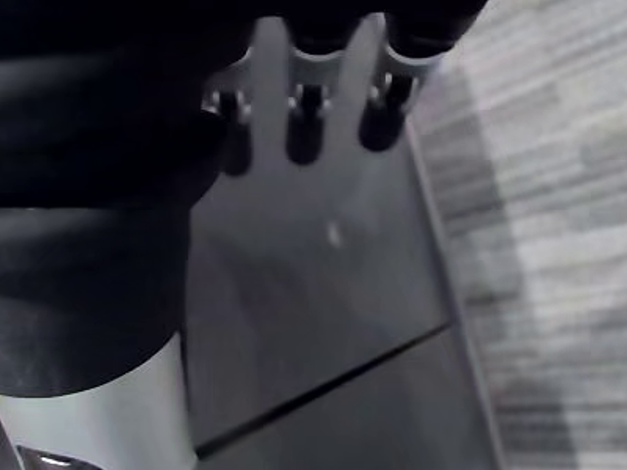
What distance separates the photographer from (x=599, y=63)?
53.1cm

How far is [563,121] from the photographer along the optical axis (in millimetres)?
558

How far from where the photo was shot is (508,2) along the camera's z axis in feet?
1.894

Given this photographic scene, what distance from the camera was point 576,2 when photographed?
537 millimetres

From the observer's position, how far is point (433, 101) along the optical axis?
645mm

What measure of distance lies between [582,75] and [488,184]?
155 mm

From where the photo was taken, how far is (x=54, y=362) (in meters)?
0.073

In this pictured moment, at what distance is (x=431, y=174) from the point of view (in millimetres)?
655

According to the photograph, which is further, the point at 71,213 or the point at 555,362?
the point at 555,362

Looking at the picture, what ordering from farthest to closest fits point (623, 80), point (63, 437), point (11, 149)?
point (623, 80), point (63, 437), point (11, 149)

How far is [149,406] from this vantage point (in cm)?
9.3

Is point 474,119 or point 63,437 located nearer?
point 63,437

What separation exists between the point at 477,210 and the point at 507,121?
0.116 meters

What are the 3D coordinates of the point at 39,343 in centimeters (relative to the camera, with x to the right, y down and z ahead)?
(-4.1, 1.6, 7.0)

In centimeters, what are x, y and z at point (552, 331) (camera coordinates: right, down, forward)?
(27.7, 11.1, 58.9)

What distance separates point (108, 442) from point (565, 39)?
24.31 inches

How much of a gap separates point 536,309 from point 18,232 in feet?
2.043

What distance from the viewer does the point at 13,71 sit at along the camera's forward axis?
0.176ft

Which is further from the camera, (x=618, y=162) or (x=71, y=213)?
(x=618, y=162)

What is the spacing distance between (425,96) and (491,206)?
0.172 metres

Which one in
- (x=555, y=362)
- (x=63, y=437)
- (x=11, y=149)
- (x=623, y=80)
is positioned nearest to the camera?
(x=11, y=149)

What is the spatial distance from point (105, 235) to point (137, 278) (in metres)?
0.011

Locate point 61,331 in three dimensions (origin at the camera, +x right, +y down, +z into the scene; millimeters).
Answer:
(-38, 15, 70)
